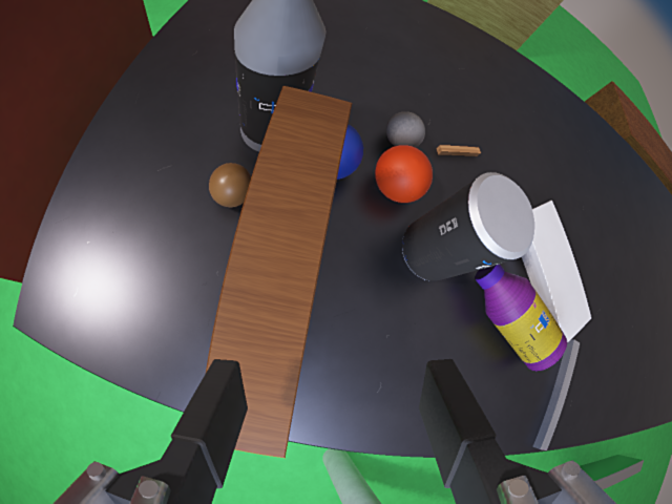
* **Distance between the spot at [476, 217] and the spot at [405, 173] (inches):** 4 inches
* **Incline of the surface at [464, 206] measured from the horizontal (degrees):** 88 deg
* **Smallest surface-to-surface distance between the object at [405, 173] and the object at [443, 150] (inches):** 2 inches
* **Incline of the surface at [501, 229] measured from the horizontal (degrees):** 0 deg
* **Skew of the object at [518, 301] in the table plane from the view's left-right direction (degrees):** 46 deg
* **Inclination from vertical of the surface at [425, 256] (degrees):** 0 deg
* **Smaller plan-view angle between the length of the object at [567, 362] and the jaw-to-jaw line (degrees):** 65 deg
